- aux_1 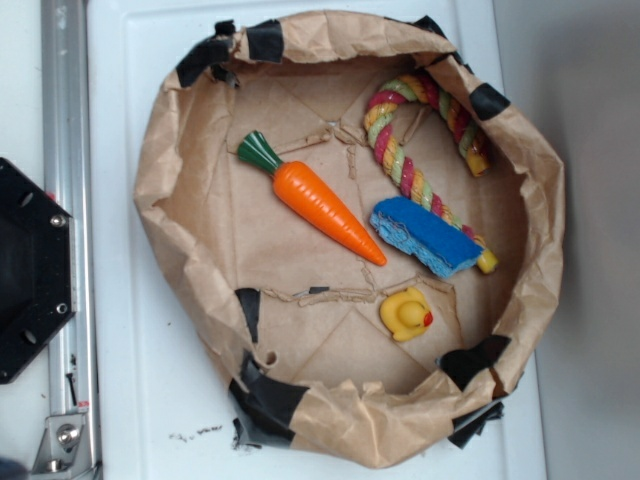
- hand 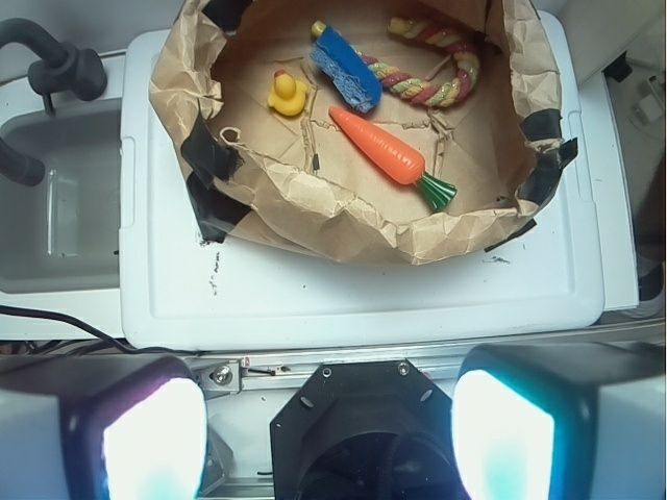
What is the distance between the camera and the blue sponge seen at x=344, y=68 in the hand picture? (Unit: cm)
I'd estimate 27.2 cm.
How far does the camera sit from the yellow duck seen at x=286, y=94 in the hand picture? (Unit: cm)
It's 28.1 cm away.
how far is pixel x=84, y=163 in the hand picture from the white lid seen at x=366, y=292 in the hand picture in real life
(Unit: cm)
Roughly 28.4 cm in a straight line.
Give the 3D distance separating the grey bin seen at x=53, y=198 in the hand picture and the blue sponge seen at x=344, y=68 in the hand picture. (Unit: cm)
Straight line: 28.9 cm.
